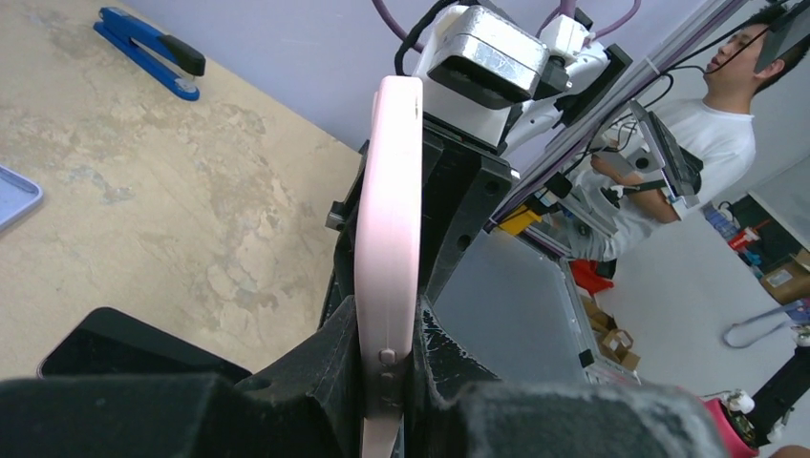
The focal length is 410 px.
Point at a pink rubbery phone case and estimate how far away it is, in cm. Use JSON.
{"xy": [389, 214], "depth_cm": 7.8}
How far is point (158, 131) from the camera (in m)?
0.503
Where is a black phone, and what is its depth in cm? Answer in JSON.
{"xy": [114, 343], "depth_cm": 32.6}
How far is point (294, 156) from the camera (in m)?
0.643
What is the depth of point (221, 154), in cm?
54.7
